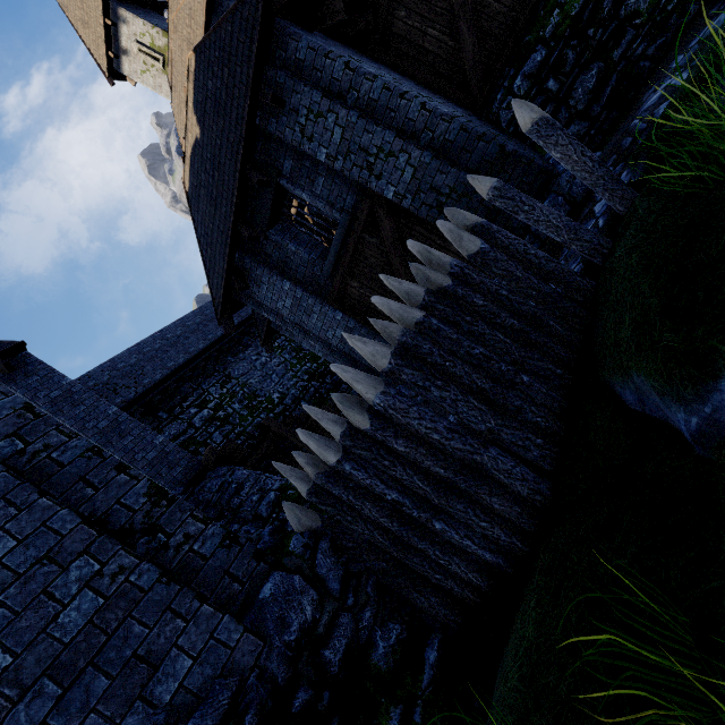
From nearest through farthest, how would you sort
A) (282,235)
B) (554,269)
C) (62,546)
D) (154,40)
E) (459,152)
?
(62,546)
(554,269)
(459,152)
(282,235)
(154,40)

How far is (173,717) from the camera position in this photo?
7.38 ft

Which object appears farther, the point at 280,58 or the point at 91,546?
the point at 280,58

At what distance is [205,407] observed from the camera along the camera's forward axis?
18.2m

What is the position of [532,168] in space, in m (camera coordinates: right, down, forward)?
(2.81, -3.20, 5.97)

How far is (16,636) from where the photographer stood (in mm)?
2258

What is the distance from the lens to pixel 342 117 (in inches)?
253

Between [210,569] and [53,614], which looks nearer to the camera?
[53,614]

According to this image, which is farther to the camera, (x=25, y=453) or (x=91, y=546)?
(x=25, y=453)

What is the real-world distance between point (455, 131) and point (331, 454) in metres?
5.78

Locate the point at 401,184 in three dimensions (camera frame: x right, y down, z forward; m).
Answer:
(0.72, -3.27, 6.65)

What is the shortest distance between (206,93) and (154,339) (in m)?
14.4

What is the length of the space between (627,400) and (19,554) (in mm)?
4334

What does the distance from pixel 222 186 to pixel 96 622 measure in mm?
8346

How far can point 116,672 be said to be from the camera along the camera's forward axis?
2.30 m

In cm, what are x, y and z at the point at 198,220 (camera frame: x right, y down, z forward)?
(-449, -390, 995)

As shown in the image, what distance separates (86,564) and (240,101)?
25.2ft

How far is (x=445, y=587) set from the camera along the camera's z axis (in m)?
3.38

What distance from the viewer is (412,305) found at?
3352 mm

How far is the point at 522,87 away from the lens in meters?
7.23

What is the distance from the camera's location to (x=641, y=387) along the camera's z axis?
7.18ft

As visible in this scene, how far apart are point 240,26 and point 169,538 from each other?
26.8 feet

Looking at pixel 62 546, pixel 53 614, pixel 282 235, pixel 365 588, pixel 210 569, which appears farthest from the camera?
pixel 282 235
